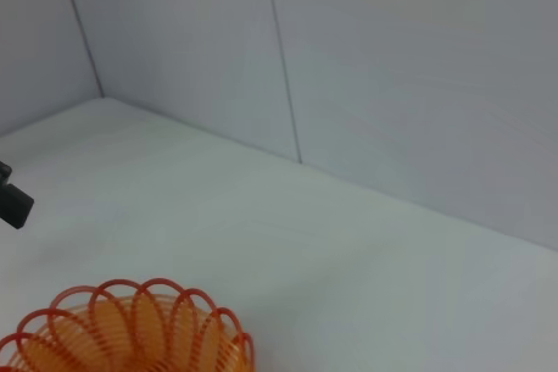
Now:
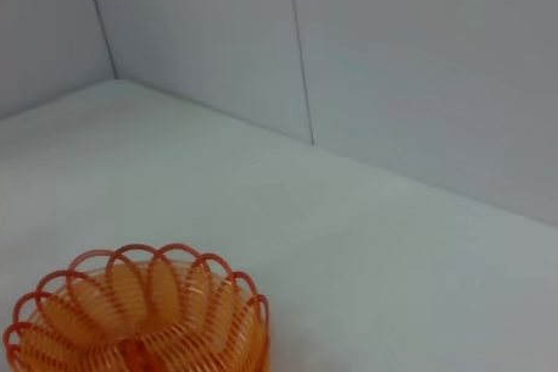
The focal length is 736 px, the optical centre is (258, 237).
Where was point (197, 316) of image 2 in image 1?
[183, 353]
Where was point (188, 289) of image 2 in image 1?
[173, 325]
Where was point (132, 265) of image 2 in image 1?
[115, 301]
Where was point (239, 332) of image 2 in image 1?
[225, 371]
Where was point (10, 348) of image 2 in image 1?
out of view
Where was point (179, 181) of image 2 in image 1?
[165, 205]
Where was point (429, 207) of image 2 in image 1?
[418, 229]
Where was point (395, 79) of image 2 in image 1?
[380, 100]
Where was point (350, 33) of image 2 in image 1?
[333, 54]
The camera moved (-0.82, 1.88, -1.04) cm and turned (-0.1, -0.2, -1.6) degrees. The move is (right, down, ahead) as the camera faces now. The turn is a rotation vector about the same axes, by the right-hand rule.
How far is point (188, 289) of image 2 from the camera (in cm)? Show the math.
In image 1: (173, 325)
Lens distortion: small
Corrected for the turn = (173, 325) rotated by (0.1, 0.2, 1.6) degrees = (173, 321)
Shift in y = 321 - 289 = 32 px
Pixels from centre = 321 - 237 = 84 px
Depth = (focal length * move down - pixels from centre * move ahead) / shift = (736 * 1.88 - 84 * (-1.04)) / 32 = (1383.68 - (-87.36)) / 32 = 1471.04 / 32 = 46.0 cm
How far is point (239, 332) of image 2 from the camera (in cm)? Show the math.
In image 1: (225, 371)
Lens distortion: small
Corrected for the turn = (225, 371) rotated by (0.1, 0.2, 1.6) degrees = (224, 369)
Shift in y = 369 - 332 = 37 px
Pixels from centre = 369 - 237 = 132 px
Depth = (focal length * move down - pixels from centre * move ahead) / shift = (736 * 1.88 - 132 * (-1.04)) / 37 = (1383.68 - (-137.28)) / 37 = 1520.96 / 37 = 41.1 cm
